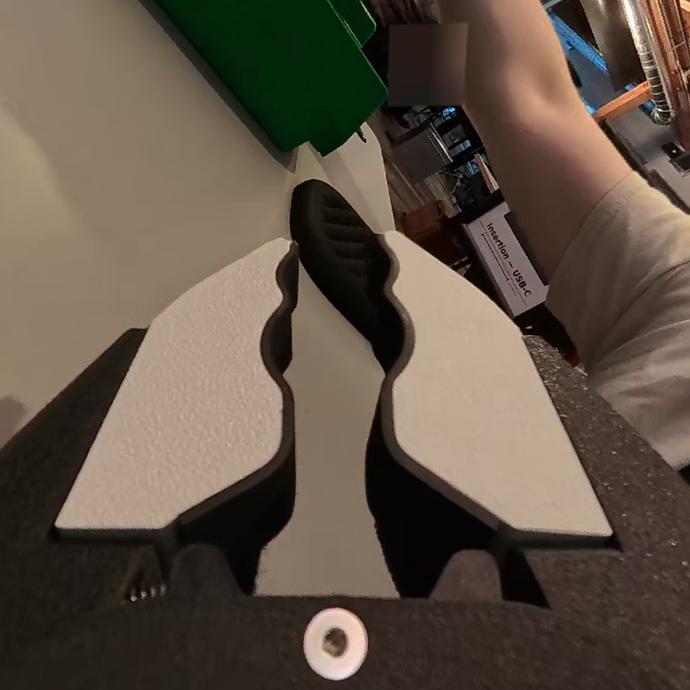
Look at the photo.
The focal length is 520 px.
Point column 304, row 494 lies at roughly 10.4 inches from the camera.
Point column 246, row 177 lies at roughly 13.8 inches from the camera.
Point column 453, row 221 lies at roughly 38.3 inches from the camera.
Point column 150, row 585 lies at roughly 2.6 inches from the camera.
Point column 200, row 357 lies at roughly 3.5 inches from the camera.
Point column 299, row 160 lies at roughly 17.9 inches from the camera.
